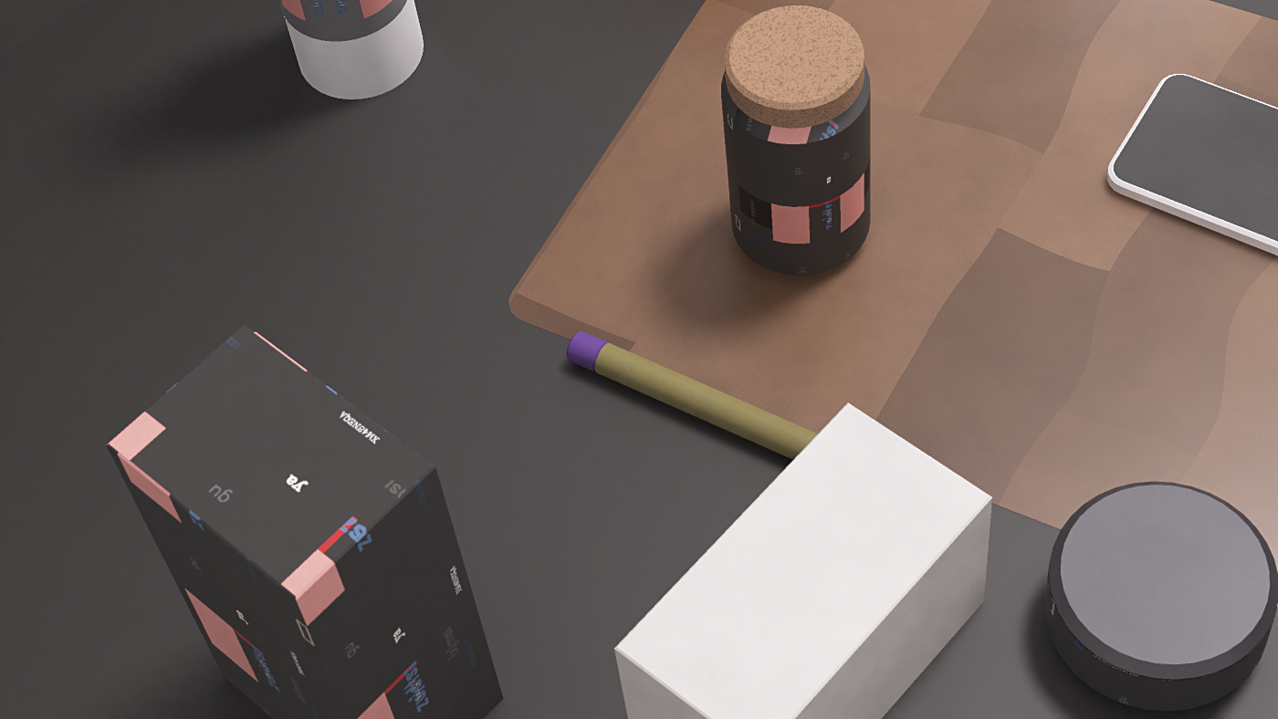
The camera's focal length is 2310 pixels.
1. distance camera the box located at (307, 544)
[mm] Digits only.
746
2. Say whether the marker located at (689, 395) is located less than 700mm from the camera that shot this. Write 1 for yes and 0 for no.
0
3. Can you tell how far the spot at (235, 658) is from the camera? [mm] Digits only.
872
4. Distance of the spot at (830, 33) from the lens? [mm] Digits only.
930
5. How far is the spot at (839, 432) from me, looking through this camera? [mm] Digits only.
862
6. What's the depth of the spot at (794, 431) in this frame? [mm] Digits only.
943
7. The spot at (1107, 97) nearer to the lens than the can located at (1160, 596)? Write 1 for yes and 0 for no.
0
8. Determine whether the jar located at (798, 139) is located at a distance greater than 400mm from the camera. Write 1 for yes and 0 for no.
1
